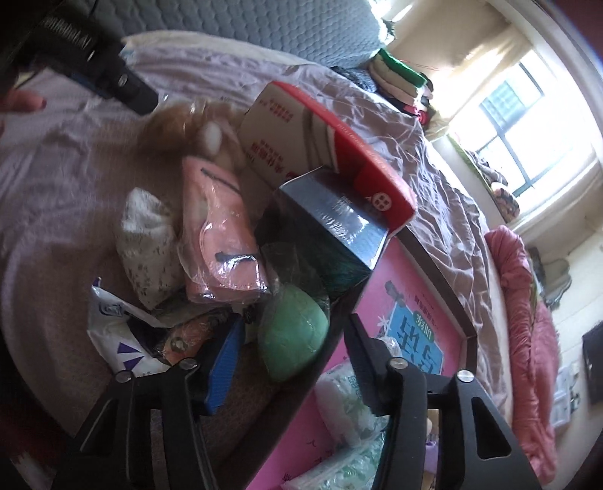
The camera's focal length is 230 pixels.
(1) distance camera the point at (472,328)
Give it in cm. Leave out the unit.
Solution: 26.1
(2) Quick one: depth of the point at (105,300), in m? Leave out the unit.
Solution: 0.074
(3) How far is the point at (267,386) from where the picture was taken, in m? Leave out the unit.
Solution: 0.123
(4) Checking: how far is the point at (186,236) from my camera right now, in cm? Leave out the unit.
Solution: 9.6
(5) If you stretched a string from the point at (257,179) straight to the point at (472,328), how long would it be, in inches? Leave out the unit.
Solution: 13.8
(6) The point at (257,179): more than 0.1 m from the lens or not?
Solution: yes
